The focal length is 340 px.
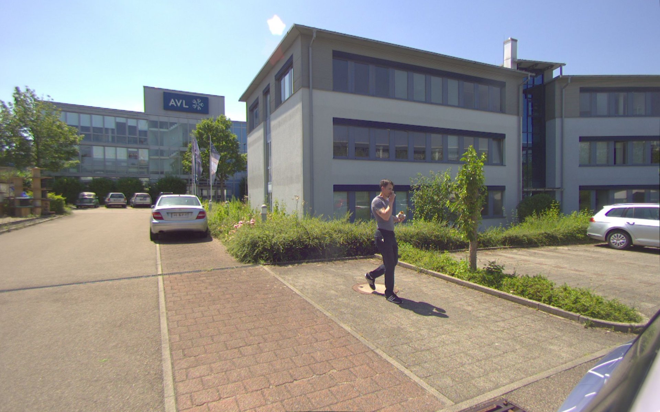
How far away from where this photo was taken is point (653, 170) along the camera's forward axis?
2292 cm

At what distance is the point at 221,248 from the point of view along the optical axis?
898cm

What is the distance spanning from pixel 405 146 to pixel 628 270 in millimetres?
12367

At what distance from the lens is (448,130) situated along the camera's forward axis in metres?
19.7

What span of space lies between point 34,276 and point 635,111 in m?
31.8

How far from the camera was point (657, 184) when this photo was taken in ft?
75.1

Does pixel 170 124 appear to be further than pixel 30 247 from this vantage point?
Yes

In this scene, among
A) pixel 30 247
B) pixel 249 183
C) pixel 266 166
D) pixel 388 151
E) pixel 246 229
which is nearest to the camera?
pixel 246 229

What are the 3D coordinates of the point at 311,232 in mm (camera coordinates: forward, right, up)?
(7961, -315, -697)

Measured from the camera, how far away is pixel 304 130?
1611 cm

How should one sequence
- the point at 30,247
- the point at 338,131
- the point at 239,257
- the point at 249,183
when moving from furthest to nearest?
1. the point at 249,183
2. the point at 338,131
3. the point at 30,247
4. the point at 239,257

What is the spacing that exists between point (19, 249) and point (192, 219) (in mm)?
4367

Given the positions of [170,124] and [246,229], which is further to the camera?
[170,124]

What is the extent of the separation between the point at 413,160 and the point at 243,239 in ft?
43.3

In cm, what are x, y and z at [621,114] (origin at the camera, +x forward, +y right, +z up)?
(2280, 1977, 562)

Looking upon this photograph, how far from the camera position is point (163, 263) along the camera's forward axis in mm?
7142

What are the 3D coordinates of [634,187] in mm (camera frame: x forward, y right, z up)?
(23092, 20896, 933)

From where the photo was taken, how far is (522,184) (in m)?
22.0

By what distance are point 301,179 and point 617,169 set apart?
21.8 m

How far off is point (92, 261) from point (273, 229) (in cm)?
395

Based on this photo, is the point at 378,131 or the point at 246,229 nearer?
the point at 246,229

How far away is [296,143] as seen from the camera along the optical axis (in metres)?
16.9

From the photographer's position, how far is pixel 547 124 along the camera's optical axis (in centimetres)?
2381
